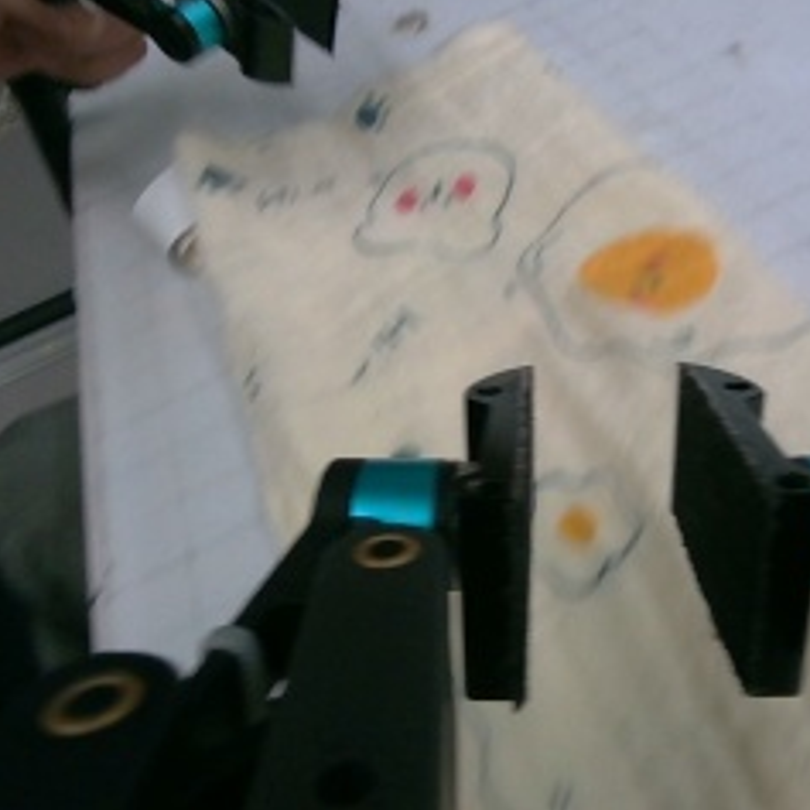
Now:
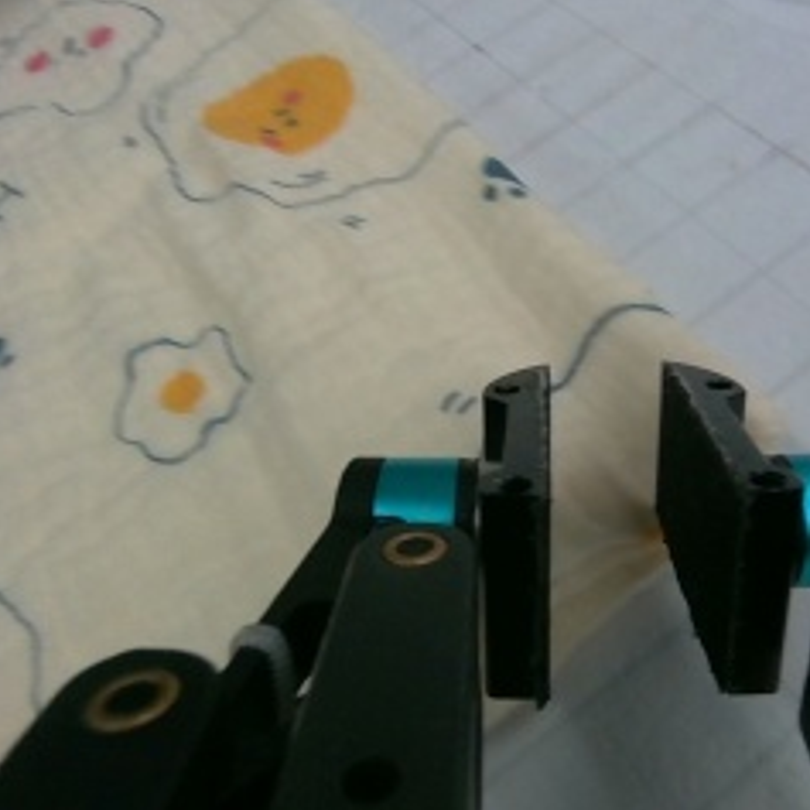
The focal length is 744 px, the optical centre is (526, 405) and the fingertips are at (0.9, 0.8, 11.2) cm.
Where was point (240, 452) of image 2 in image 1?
[637, 591]
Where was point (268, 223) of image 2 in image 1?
[651, 380]
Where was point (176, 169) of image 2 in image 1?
[555, 317]
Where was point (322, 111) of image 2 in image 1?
[686, 279]
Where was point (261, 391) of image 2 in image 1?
[653, 535]
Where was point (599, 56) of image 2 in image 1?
out of view
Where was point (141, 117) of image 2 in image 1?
[518, 266]
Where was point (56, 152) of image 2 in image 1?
[442, 288]
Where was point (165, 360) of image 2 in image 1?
[560, 494]
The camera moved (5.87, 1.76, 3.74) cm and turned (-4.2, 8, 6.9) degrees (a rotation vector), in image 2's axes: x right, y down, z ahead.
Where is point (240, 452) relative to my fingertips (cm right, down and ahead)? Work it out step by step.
Match in image 1: (637, 591)
Lens distortion: small
Without the rotation = (637, 591) rotated by (4.2, -8, -6.9) degrees = (549, 524)
Shift in x = 549 - 240 = 309 px
Pixels from centre = 549 - 526 = 23 px
Depth = (focal length * move right - pixels from centre * move ahead) / shift = (744 * 5.87 - 23 * 3.74) / 309 = (4367.28 - 86.02) / 309 = 4281.26 / 309 = 13.9 cm
Right of the camera = (x - centre x) * depth / focal length = (240 - 526) * 13.9 / 744 = -5.3 cm
Down from the camera = (y - centre y) * depth / focal length = (452 - 405) * 13.9 / 744 = 0.9 cm
From the fingertips = (right, down, depth) - fingertips = (-5.3, 0.9, 13.9) - (0.9, 0.8, 11.2) = (-6.2, 0.1, 2.7) cm
Between the fingers? no
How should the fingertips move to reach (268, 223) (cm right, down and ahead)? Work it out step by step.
Match in image 1: (651, 380)
Lens distortion: small
Without the rotation = (651, 380) rotated by (4.2, -8, -6.9) degrees = (539, 317)
Shift in x = 539 - 268 = 271 px
Pixels from centre = 539 - 526 = 13 px
Depth = (focal length * move right - pixels from centre * move ahead) / shift = (744 * 5.87 - 13 * 3.74) / 271 = (4367.28 - 48.62) / 271 = 4318.66 / 271 = 15.9 cm
Right of the camera = (x - centre x) * depth / focal length = (268 - 526) * 15.9 / 744 = -5.5 cm
Down from the camera = (y - centre y) * depth / focal length = (223 - 405) * 15.9 / 744 = -3.9 cm
From the fingertips = (right, down, depth) - fingertips = (-5.5, -3.9, 15.9) - (0.9, 0.8, 11.2) = (-6.4, -4.7, 4.7) cm
Between the fingers? no
